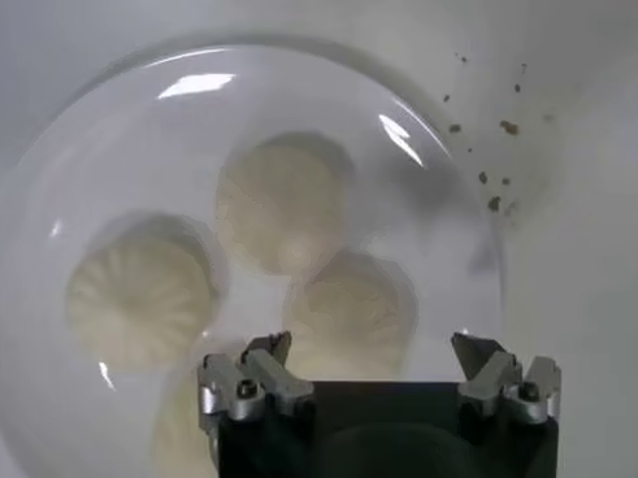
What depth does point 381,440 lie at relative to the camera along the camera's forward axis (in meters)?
0.133

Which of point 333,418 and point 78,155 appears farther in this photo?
point 78,155

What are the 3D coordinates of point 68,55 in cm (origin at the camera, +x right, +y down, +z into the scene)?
(-15.8, -11.6, 28.6)

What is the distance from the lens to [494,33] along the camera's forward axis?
0.298m

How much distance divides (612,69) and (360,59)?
189 mm

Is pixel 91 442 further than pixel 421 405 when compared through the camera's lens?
Yes

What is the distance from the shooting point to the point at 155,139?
0.275 meters

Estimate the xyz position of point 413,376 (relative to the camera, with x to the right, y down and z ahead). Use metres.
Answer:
(0.065, 0.094, 0.290)

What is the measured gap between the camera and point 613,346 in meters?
0.300

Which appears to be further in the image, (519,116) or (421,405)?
(519,116)

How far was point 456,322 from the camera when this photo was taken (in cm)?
28.8

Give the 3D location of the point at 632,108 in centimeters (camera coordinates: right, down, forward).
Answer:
(23.3, -9.7, 30.2)

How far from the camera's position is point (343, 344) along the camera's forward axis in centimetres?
28.8

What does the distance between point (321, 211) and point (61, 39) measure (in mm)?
196

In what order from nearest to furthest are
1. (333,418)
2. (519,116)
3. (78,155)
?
(333,418), (78,155), (519,116)

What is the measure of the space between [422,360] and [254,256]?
0.134 metres

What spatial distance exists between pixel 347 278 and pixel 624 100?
0.803ft

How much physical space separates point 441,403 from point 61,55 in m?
0.302

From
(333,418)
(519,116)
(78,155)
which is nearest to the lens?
(333,418)

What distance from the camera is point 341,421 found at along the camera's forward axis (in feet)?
0.476

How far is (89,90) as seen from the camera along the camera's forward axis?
0.286 meters

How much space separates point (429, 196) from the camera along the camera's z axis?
0.283 meters

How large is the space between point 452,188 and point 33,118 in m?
0.271
